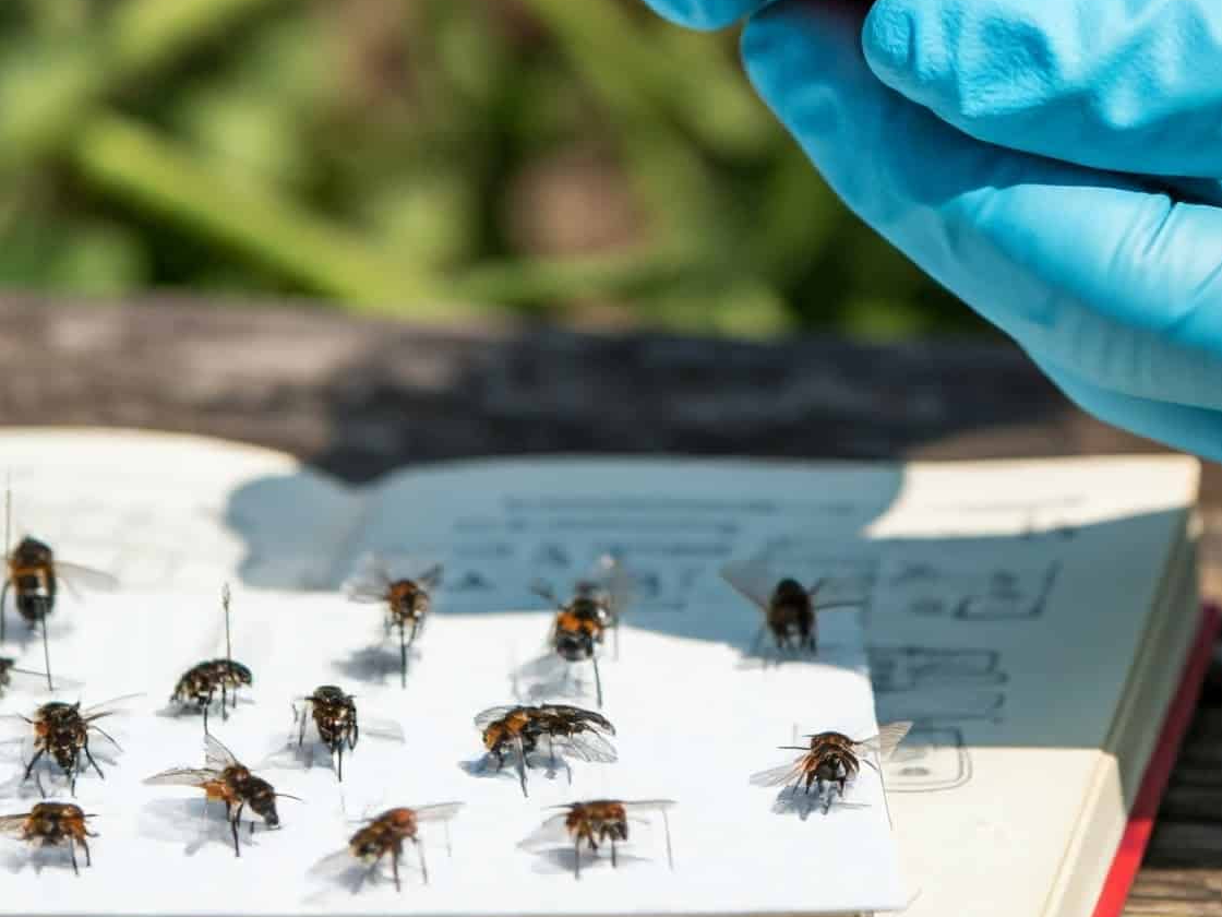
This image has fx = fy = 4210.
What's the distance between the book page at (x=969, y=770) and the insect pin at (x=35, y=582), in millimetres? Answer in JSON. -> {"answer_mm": 120}
